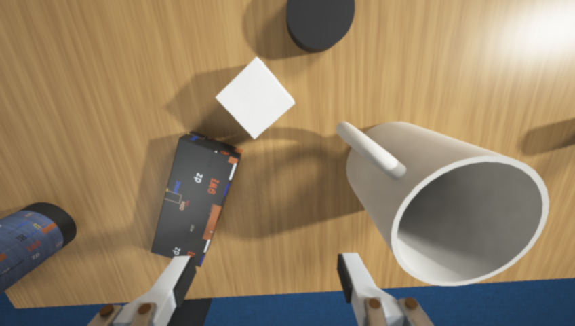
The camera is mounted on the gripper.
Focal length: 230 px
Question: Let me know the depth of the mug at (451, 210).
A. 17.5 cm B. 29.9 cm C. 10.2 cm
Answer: A. 17.5 cm

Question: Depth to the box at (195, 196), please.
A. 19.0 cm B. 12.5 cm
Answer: A. 19.0 cm

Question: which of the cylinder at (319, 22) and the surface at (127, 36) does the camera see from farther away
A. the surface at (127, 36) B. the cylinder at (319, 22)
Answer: A. the surface at (127, 36)

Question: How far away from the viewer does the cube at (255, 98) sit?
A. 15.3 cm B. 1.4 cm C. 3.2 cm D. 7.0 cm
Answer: A. 15.3 cm

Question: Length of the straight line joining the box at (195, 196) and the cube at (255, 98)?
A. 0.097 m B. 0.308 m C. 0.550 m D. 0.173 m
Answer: A. 0.097 m

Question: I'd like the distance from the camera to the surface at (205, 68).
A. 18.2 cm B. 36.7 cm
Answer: A. 18.2 cm

